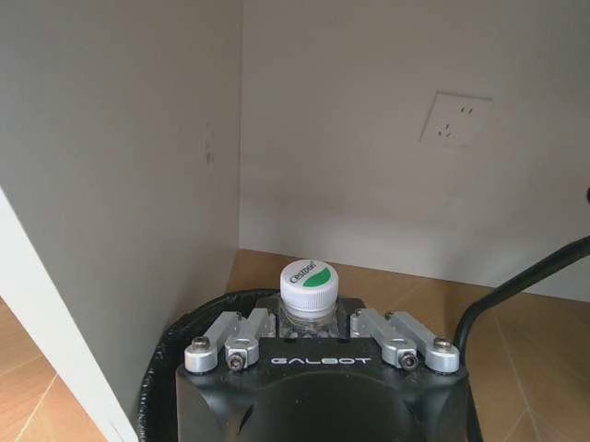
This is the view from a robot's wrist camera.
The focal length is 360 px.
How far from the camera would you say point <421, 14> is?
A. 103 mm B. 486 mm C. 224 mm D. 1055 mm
B
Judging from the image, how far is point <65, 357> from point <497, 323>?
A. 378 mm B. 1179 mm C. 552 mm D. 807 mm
D
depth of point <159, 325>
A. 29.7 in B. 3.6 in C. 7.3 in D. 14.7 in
D
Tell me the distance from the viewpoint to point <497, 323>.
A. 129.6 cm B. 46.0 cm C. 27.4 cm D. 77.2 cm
D
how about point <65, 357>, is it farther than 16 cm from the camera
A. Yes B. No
A
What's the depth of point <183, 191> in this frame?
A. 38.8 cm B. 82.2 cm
A
